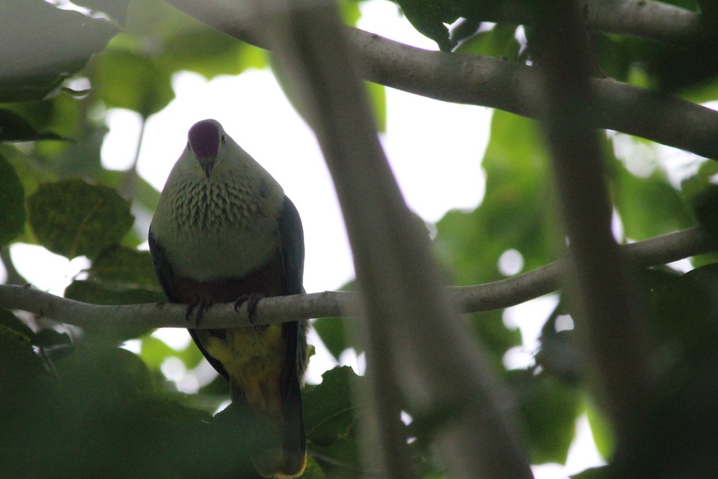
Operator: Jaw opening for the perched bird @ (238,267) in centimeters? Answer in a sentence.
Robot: I'd say 8.3cm.
